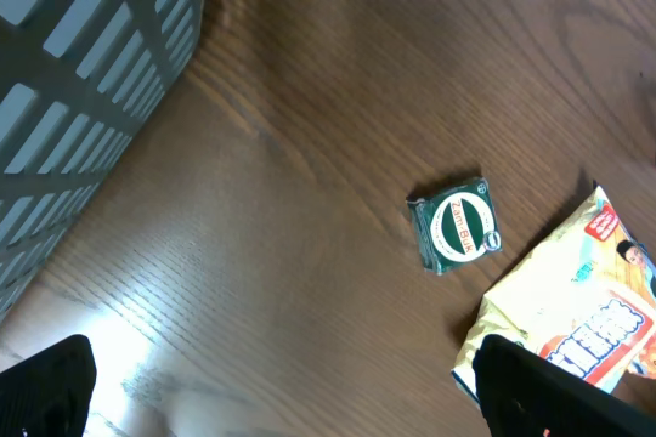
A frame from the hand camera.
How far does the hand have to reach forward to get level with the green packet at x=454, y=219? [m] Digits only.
0.213
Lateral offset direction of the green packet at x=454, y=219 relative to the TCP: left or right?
right
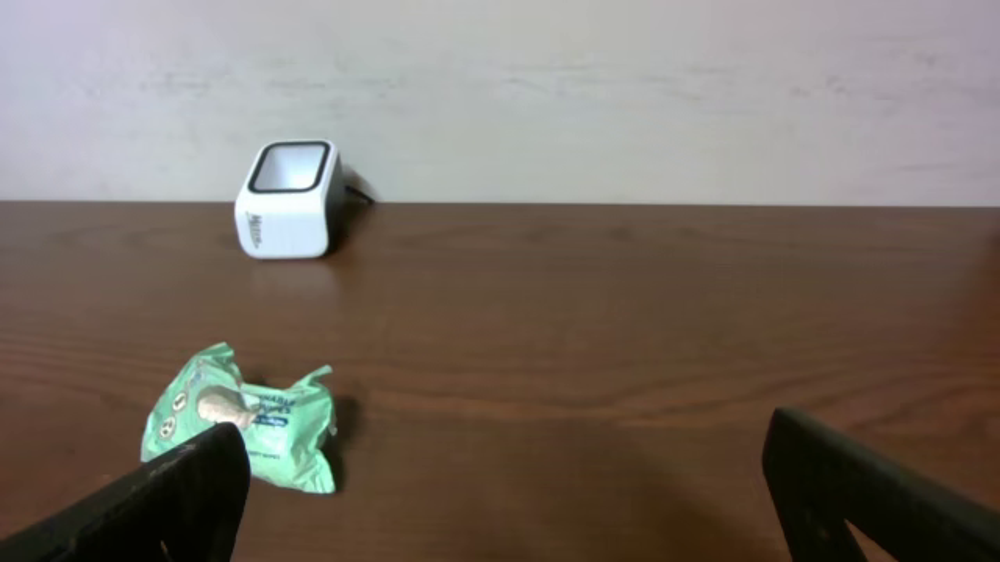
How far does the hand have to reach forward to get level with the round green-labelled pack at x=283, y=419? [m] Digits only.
0.139
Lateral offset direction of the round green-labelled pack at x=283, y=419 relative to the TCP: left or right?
left
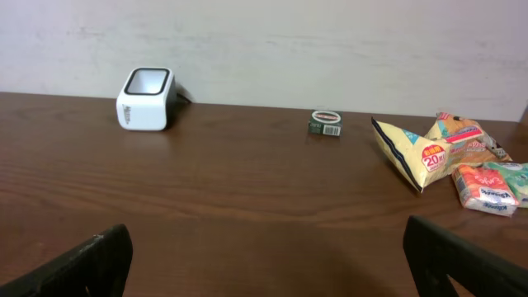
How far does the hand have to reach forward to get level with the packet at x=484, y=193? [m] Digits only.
0.229
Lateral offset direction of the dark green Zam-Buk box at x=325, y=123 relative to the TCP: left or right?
right
